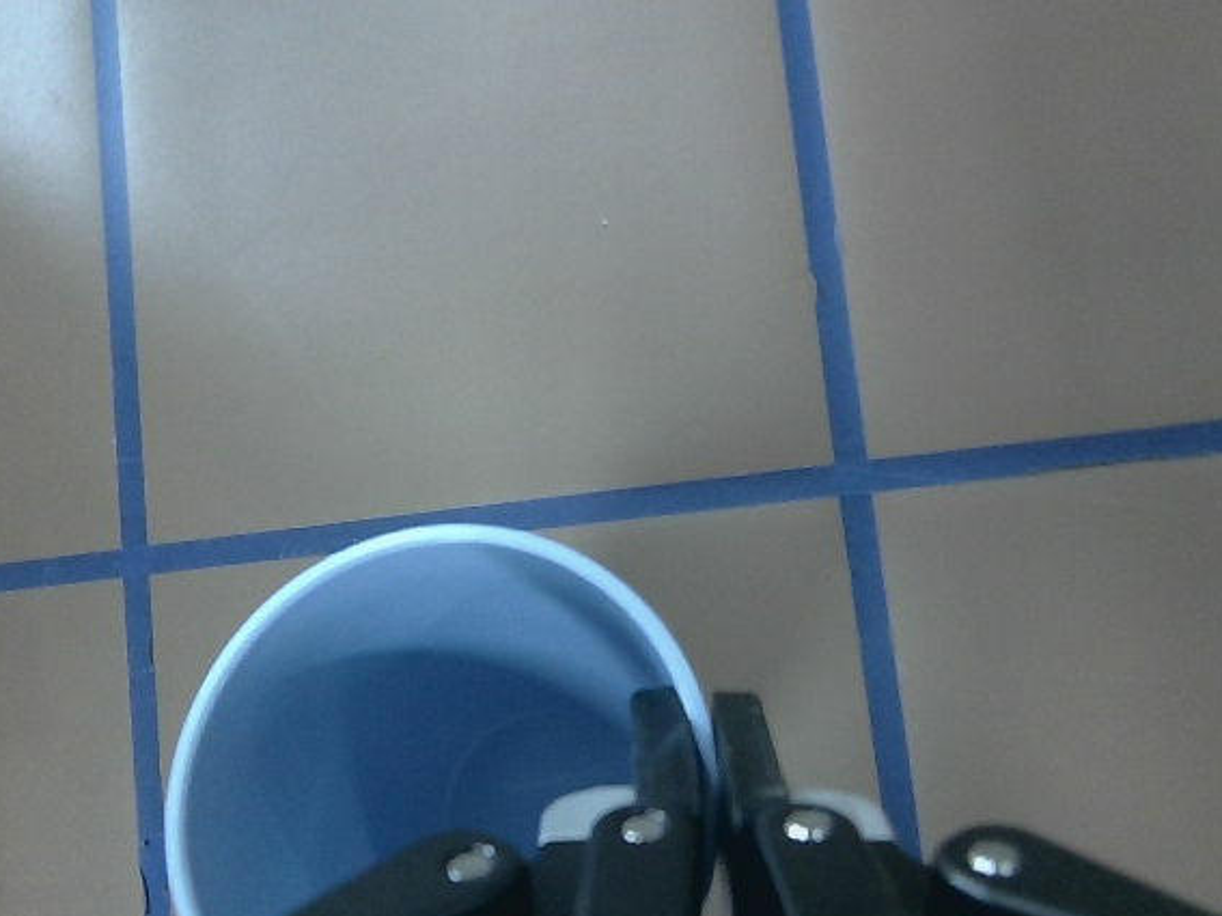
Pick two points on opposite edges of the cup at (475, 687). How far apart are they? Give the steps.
True size: about 8.3 cm
Edge pixels: (168, 790), (662, 625)
Size in pixels = sqrt((662 - 168)^2 + (790 - 625)^2) = 521 px
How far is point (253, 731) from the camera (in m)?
0.172
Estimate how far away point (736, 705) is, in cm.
15.8
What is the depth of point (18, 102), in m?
0.361
